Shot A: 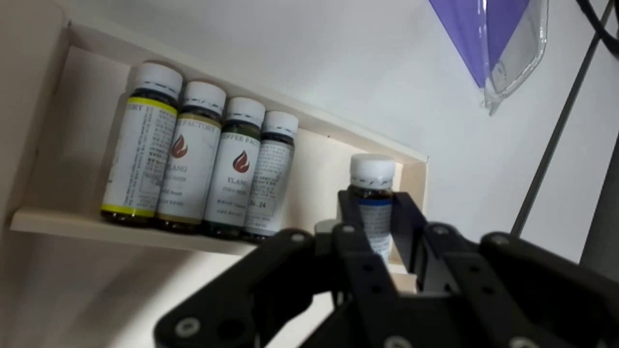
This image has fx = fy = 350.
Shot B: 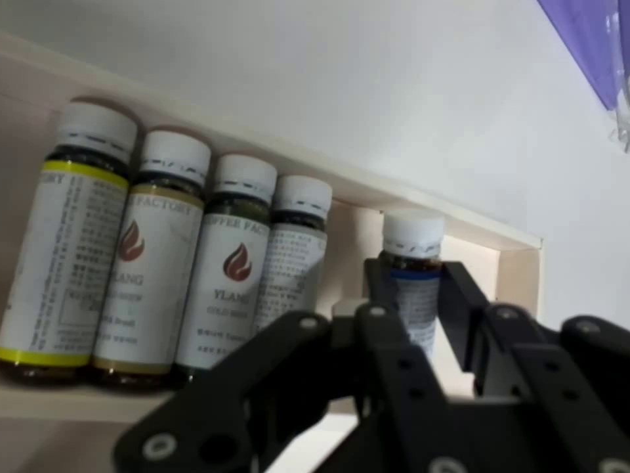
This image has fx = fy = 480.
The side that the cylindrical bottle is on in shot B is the left.
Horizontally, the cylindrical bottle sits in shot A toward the left.
